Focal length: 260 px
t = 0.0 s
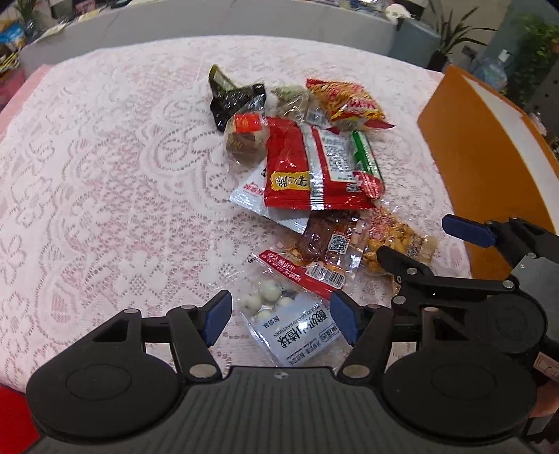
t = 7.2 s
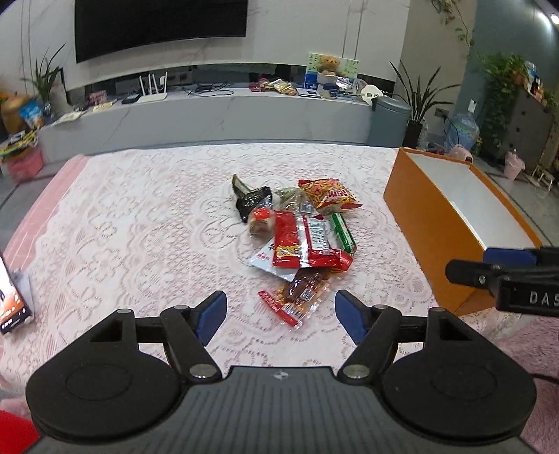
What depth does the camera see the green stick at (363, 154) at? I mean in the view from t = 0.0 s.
0.254 m.
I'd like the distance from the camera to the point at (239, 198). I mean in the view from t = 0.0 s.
0.204 m.
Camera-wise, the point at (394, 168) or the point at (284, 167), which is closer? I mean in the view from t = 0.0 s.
The point at (284, 167).
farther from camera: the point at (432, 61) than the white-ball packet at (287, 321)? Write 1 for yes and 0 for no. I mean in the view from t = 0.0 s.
1
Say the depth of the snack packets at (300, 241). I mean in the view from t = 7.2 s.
0.340 m.
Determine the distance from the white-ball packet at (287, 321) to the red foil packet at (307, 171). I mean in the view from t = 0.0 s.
0.113 m.
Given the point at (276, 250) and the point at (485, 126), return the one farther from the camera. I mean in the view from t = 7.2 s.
The point at (485, 126).
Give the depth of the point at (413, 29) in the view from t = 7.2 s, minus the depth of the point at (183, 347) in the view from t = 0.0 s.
1.293 m.
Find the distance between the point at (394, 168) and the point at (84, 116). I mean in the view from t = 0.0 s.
0.417 m.
